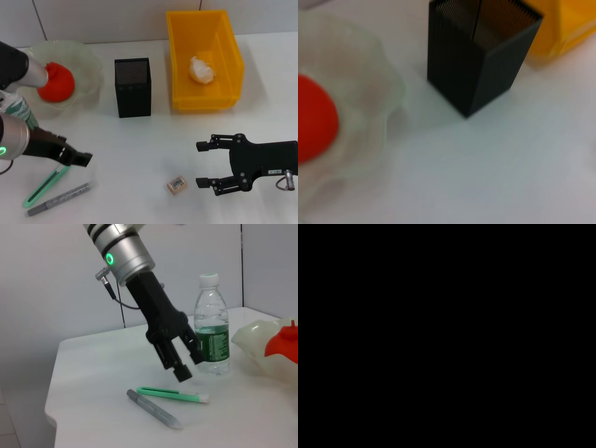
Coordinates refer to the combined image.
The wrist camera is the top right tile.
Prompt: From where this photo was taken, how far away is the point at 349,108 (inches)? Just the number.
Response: 11.8

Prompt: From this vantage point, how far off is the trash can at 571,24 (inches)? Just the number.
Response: 12.1

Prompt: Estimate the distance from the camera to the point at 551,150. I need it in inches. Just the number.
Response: 11.6

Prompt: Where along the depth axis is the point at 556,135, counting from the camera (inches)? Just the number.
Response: 12.0

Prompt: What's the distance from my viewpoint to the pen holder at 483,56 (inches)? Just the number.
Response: 8.8

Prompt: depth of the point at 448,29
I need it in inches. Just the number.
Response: 9.3

